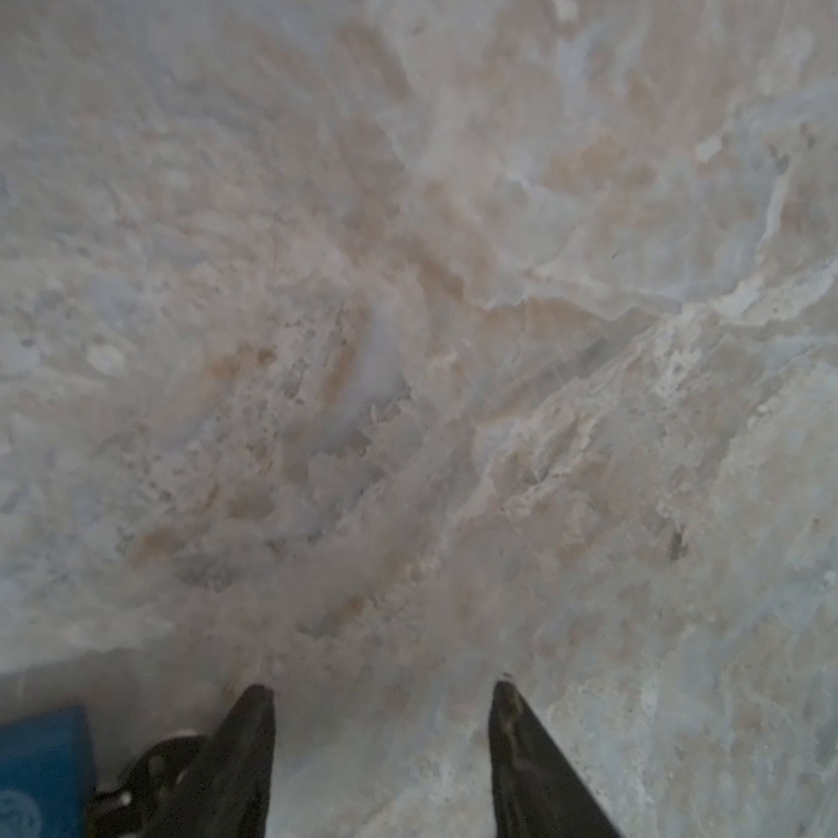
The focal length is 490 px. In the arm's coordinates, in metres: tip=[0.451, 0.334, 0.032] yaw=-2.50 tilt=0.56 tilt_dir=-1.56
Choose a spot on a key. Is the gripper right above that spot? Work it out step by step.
Key: at (153, 777)
Spot straight below the gripper: (344, 686)
Error right in the picture ≈ -0.038 m
Error up in the picture ≈ -0.007 m
Picture right, in the arm's axes = (cos(yaw), sin(yaw)) = (cos(-2.50), sin(-2.50)) = (-0.801, -0.598)
Picture up, in the arm's axes = (-sin(yaw), cos(yaw)) = (0.598, -0.801)
Move = error right · picture right + error up · picture up = -0.038 · (-0.801, -0.598) + (-0.007) · (0.598, -0.801) = (0.026, 0.028) m
Goal = tip + move = (0.451, 0.334) + (0.026, 0.028) = (0.477, 0.362) m
Length of the move = √(0.026² + 0.028²) = 0.038 m
Lined up (within 0.02 m)? 0.038 ≥ 0.02, so no
